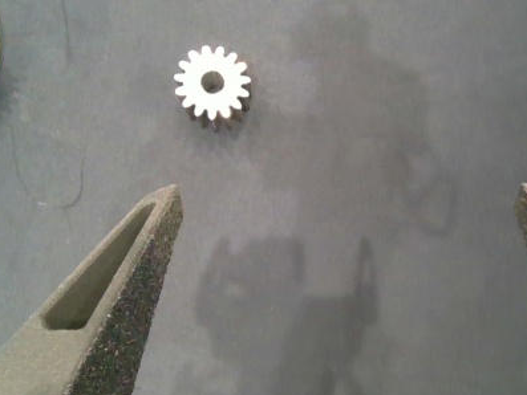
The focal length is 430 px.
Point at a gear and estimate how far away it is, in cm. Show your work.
Location: (213, 92)
Opposite edges: (183, 106), (246, 66)
Apparent size = √((246 − 183)² + (106 − 66)²) = 75 px
Physical size ≈ 5.0 cm
Depth = focal length × physical size / apparent size = 430 × 5.0 / 75 = 28.7 cm
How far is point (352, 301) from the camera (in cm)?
32.5
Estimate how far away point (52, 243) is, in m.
0.302
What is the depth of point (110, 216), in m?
0.307
